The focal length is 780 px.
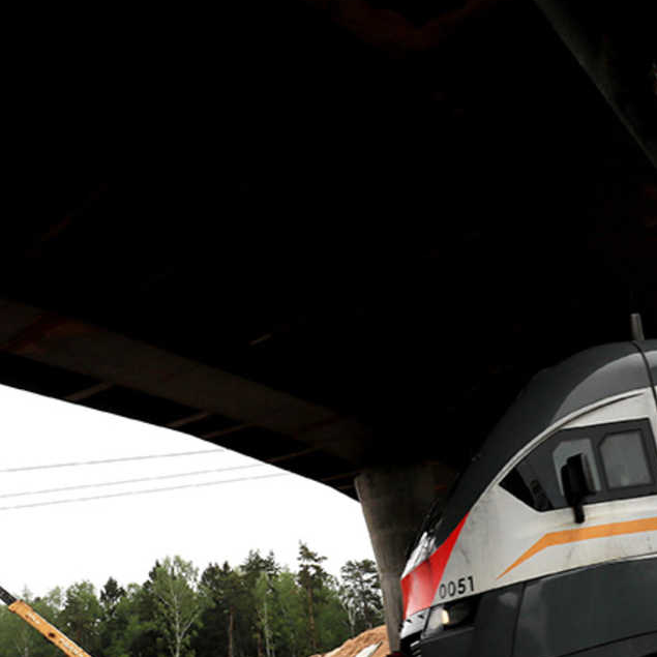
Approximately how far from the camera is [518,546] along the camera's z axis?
671 cm

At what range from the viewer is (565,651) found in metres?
6.21

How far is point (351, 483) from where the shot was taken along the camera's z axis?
16950 millimetres

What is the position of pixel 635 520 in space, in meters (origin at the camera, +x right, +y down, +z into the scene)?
(2.69, 1.70, 6.60)

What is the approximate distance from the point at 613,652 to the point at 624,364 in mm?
2611

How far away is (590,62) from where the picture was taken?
23.3 ft

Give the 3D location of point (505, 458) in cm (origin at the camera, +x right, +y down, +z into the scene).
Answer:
(167, 125, 718)

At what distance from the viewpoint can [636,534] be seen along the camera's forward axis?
21.5 feet

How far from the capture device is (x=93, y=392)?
11863mm

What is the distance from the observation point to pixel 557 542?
259 inches

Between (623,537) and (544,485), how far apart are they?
789 mm

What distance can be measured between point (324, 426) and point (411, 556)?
17.9ft

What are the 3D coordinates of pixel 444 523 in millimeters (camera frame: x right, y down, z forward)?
(1148, 1941, 7499)

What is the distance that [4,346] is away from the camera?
978 centimetres

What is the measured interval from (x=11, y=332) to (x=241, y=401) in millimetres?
3967

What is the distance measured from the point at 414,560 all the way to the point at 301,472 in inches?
309

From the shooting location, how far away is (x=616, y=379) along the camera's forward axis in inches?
283
